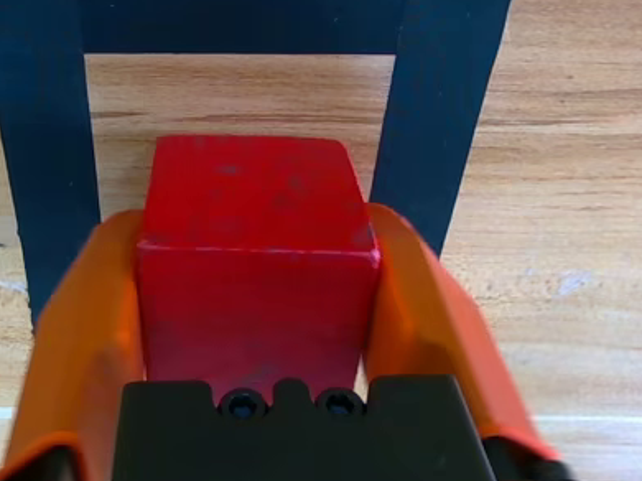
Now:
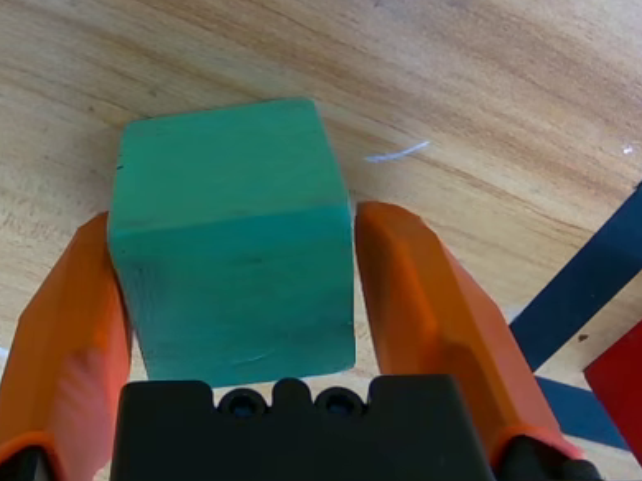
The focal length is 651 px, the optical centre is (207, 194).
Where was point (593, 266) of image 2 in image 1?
[34, 150]
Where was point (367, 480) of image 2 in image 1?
on the gripper
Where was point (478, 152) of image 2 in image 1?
out of view
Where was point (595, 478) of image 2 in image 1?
on the gripper
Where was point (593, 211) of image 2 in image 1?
out of view
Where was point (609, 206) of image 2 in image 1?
out of view
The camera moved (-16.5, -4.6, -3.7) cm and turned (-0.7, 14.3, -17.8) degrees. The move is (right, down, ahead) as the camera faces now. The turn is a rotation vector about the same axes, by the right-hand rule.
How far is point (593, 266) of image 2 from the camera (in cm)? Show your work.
Match in image 1: (34, 150)
Lens distortion: small
Without the rotation = (34, 150) rotated by (0.7, -14.3, 17.8) degrees = (-128, 54)
Shift in x = -128 - 593 = -721 px
Pixels from centre = -128 - 207 = -335 px
Depth = (focal length * move right - pixels from centre * move ahead) / shift = (651 * (-16.5) - (-335) * (-3.7)) / (-721) = (-10741.5 - 1239.5) / (-721) = -11981 / (-721) = 16.6 cm
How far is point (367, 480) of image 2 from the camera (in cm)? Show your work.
Match in image 1: it moves with the camera, so can't triangulate
Estimated depth ≈ 6.5 cm
